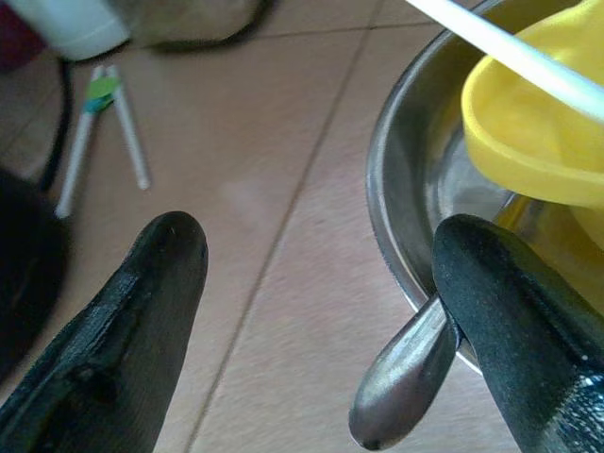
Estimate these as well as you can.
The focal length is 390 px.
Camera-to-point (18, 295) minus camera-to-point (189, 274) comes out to 3.8in.
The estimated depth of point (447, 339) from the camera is 3.6in.
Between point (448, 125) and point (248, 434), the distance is 5.6in.
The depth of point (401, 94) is 5.5in.
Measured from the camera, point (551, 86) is 3.3in away.
